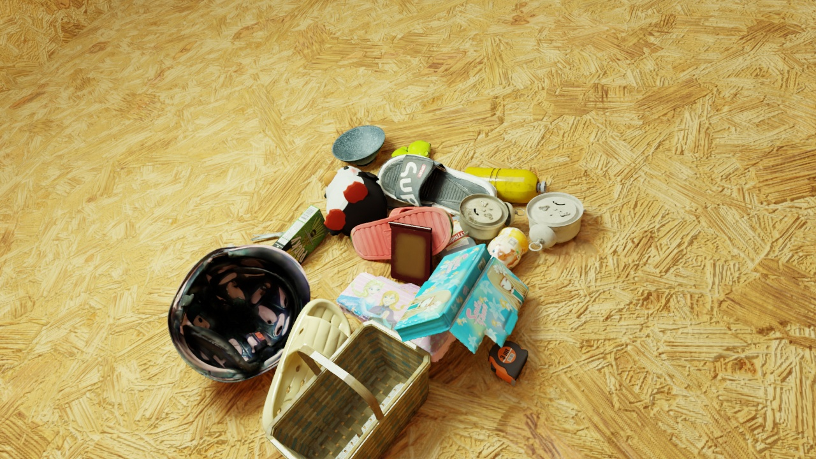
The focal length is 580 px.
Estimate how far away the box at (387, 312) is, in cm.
103.0
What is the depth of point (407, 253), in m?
1.107
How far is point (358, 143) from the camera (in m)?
1.409
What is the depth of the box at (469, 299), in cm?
94.2
